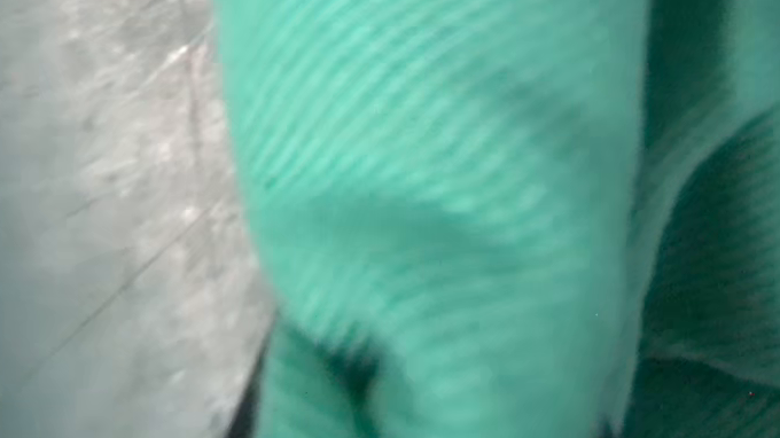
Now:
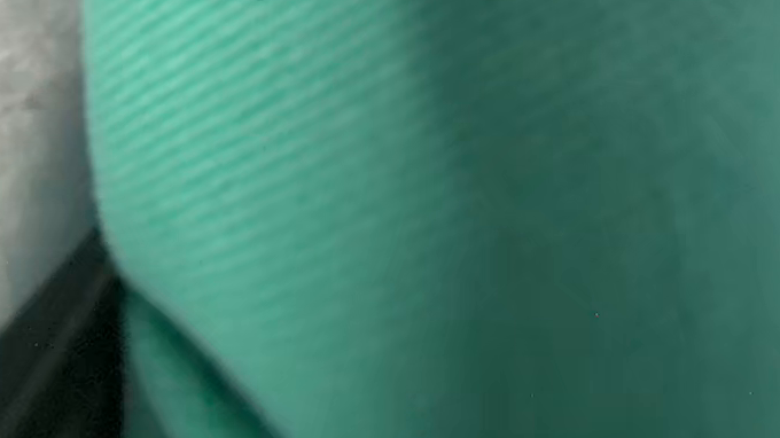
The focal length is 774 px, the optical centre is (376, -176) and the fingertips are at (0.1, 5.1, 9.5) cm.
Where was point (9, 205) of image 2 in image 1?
[229, 303]
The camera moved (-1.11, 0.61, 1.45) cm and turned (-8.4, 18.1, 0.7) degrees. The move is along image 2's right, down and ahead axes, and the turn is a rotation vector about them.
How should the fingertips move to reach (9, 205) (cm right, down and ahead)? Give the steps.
In image 1: (229, 303)
Lens distortion: small
With the camera's turn undone = (229, 303) rotated by (8.4, -18.1, -0.7) degrees = (-21, 204)
Shift in x = -21 - 9 = -30 px
Pixels from centre = -21 - 376 = -397 px
Depth = (focal length * move right - pixels from centre * move ahead) / shift = (774 * (-1.11) - (-397) * 1.45) / (-30) = (-859.14 - (-575.65)) / (-30) = -283.49 / (-30) = 9.4 cm
Right of the camera: about -4.5 cm
Down from the camera: about 4.4 cm
From the fingertips = (right, down, depth) - fingertips = (-4.5, 4.4, 9.4) - (0.1, 5.1, 9.5) = (-4.6, -0.7, -0.1) cm
Between the fingers? maybe
